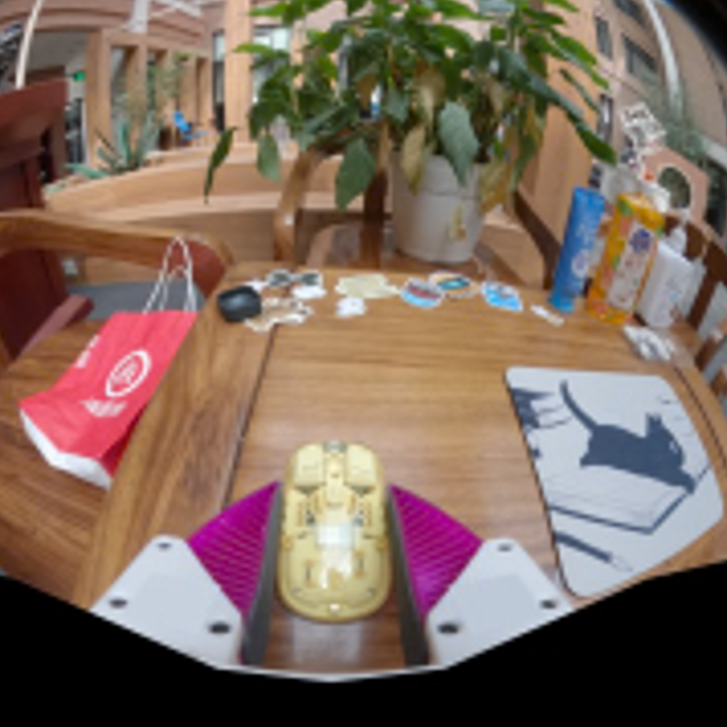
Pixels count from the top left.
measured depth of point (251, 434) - 23.0 cm
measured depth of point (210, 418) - 23.3 cm
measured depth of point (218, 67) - 431.2 cm
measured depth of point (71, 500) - 30.3 cm
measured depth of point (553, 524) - 18.9 cm
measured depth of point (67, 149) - 368.3 cm
